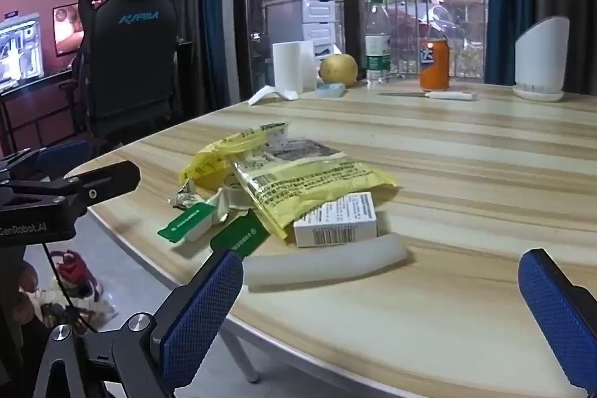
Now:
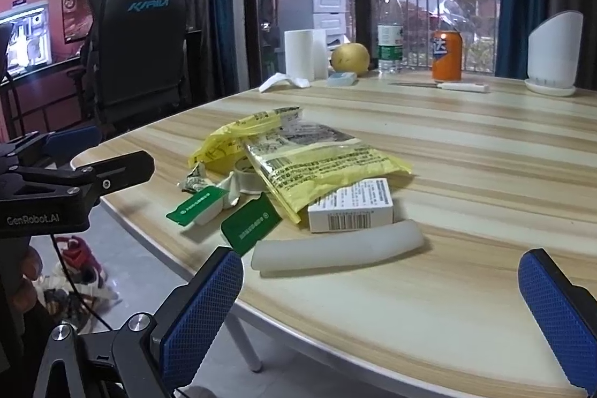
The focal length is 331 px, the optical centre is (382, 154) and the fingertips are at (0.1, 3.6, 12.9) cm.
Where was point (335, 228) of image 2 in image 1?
[320, 242]
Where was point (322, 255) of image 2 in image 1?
[308, 270]
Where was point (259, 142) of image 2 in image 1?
[246, 159]
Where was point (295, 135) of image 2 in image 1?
[282, 151]
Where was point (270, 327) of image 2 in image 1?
[260, 341]
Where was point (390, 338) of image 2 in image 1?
[375, 350]
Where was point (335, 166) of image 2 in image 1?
[320, 182]
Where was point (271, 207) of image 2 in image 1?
[258, 222]
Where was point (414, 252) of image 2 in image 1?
[398, 264]
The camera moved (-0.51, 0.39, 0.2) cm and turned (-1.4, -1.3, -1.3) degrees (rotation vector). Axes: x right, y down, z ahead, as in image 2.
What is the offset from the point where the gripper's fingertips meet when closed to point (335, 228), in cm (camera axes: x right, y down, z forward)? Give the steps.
In image 1: (320, 242)
Lens distortion: small
Corrected for the turn = (320, 242) rotated by (1.4, 1.3, 1.3) degrees = (326, 232)
Shift in x = 326 - 335 = -9 px, too small to triangulate
Depth ~ 20.6 cm
Right of the camera = (x - centre x) * depth / focal length = (335 - 382) * 20.6 / 331 = -2.9 cm
Down from the camera = (y - centre y) * depth / focal length = (228 - 154) * 20.6 / 331 = 4.6 cm
Offset = (right, down, depth) - fingertips = (-2.9, 4.6, 20.6) - (0.1, 3.6, 12.9) = (-3.0, 1.0, 7.7) cm
If I closed now, would that point be between the fingertips? no
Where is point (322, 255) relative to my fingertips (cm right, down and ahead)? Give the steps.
In image 1: (308, 270)
Lens distortion: small
Corrected for the turn = (308, 270) rotated by (1.4, 1.3, 1.3) degrees = (314, 259)
Shift in x = 314 - 322 = -8 px, too small to triangulate
Depth ~ 17.6 cm
Right of the camera ~ -3.3 cm
Down from the camera ~ 5.6 cm
Offset = (right, down, depth) - fingertips = (-3.3, 5.6, 17.6) - (0.1, 3.6, 12.9) = (-3.4, 2.0, 4.7) cm
If I closed now, would that point be between the fingertips? no
